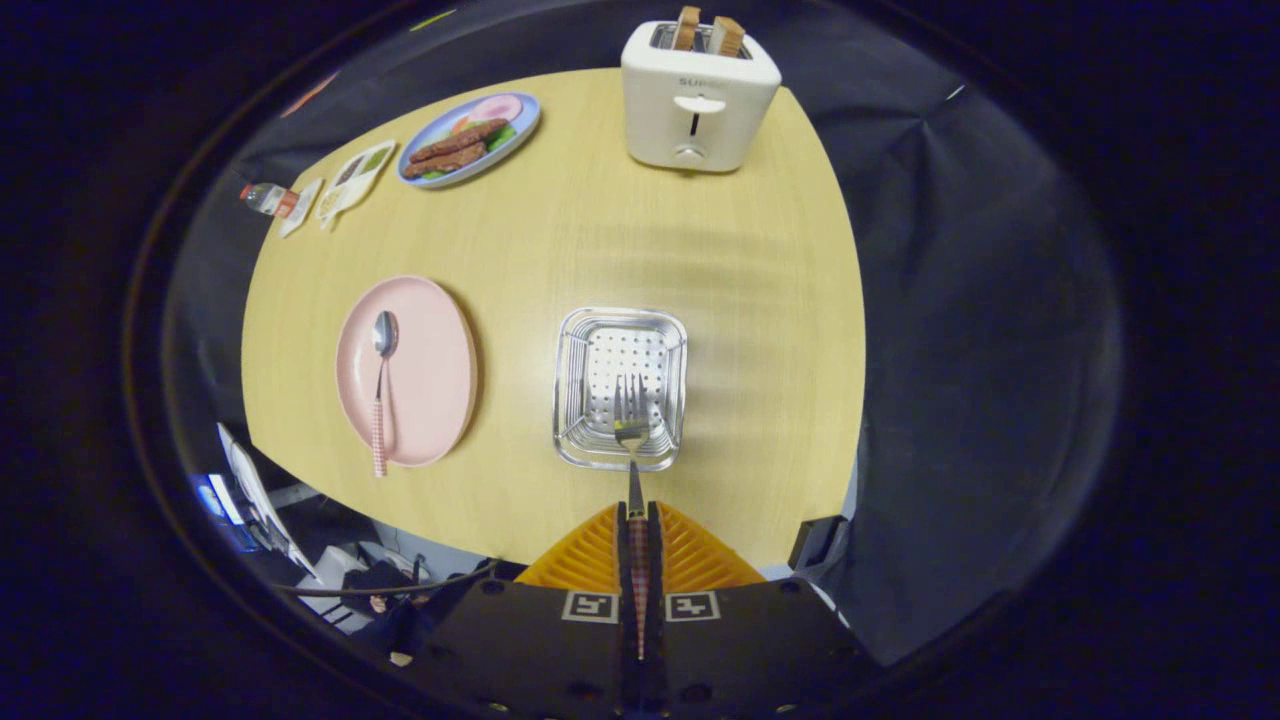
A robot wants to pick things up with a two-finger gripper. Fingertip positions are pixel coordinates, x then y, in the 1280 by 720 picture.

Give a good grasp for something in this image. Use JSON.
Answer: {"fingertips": [[590, 425], [672, 423]]}

